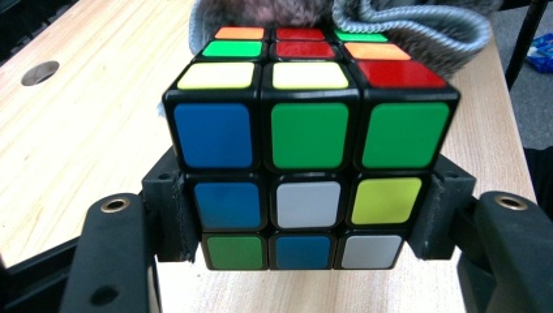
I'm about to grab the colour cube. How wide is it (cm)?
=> 6.4 centimeters
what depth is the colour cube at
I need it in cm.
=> 6.3 centimeters
